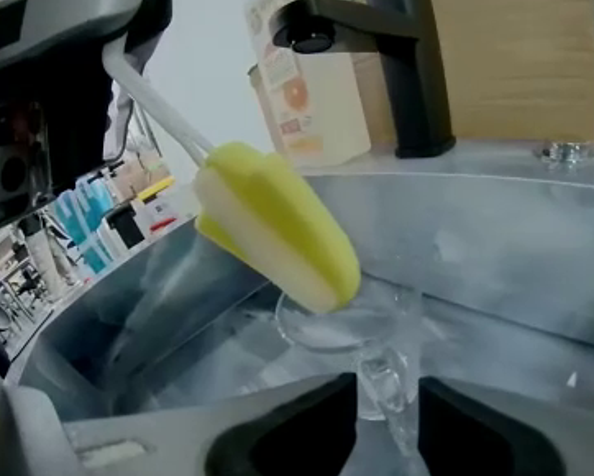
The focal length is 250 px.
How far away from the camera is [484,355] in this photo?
0.470ft

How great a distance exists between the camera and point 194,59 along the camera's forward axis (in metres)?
0.79

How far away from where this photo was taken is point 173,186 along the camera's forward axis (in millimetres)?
2044

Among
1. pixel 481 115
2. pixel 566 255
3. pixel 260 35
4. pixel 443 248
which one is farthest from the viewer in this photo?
pixel 260 35

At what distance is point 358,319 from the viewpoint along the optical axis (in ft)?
0.79

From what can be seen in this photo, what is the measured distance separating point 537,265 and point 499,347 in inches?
3.06

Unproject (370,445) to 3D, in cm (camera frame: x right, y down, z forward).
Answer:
(4.0, 14.2, 13.3)

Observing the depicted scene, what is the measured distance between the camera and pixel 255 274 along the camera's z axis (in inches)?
14.30

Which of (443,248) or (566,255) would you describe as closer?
(566,255)

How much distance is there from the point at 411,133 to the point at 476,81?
0.350ft

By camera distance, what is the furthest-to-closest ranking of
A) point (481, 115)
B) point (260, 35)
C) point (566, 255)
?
1. point (260, 35)
2. point (481, 115)
3. point (566, 255)

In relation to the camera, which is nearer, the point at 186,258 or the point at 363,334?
the point at 363,334

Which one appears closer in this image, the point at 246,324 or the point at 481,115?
the point at 481,115

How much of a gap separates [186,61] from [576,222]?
3.800ft

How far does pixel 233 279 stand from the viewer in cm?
34.6

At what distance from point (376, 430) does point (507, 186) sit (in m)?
0.19

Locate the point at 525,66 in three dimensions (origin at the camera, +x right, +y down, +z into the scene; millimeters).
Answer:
(196, -172, 142)

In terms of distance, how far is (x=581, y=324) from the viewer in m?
0.09

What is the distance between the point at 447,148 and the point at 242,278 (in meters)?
0.30

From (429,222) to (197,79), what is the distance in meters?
0.97

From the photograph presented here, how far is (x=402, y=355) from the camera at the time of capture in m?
0.18

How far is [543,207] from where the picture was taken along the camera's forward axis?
9.7cm

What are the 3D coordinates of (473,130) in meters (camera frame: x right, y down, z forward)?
(0.184, -0.125, 0.215)
